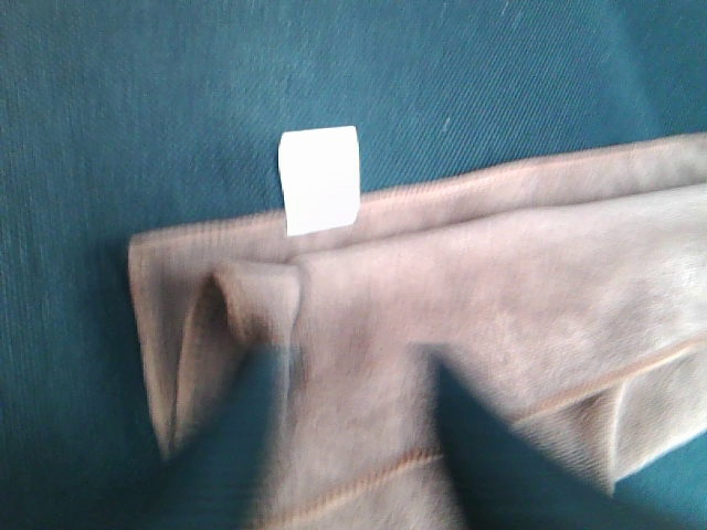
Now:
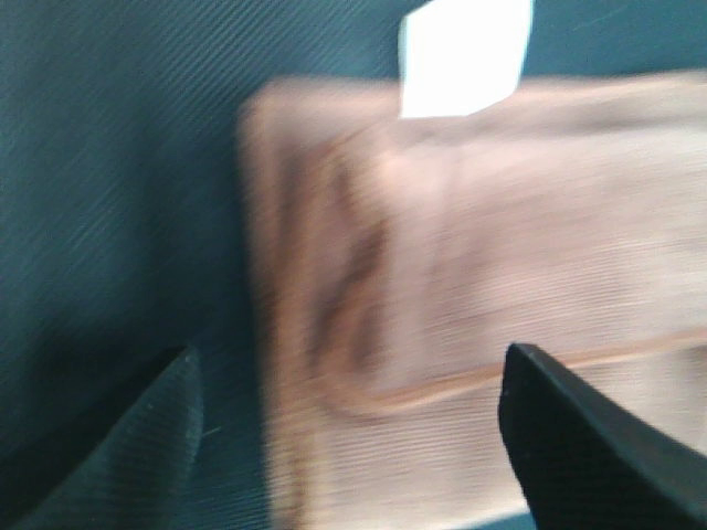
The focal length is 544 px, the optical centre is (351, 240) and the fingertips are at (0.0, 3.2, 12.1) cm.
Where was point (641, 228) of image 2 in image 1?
[497, 307]
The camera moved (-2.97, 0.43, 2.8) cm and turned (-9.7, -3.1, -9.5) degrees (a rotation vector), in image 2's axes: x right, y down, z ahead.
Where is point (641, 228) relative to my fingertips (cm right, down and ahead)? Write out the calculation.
In image 1: (497, 307)
Lens distortion: small
Without the rotation = (497, 307) rotated by (9.7, 3.1, 9.5) degrees = (522, 241)
Shift in x = 522 - 641 = -119 px
Pixels from centre = 522 - 351 = 171 px
Depth = (focal length * move right - pixels from centre * move ahead) / shift = (544 * (-2.97) - 171 * 2.8) / (-119) = (-1615.68 - 478.8) / (-119) = -2094.48 / (-119) = 17.6 cm
Right of the camera = (x - centre x) * depth / focal length = (641 - 351) * 17.6 / 544 = 9.4 cm
Down from the camera = (y - centre y) * depth / focal length = (228 - 240) * 17.6 / 544 = -0.4 cm
Offset = (right, down, depth) - fingertips = (9.4, -0.4, 17.6) - (0.0, 3.2, 12.1) = (9.4, -3.6, 5.5) cm
Would the fingertips close on that exact spot? no
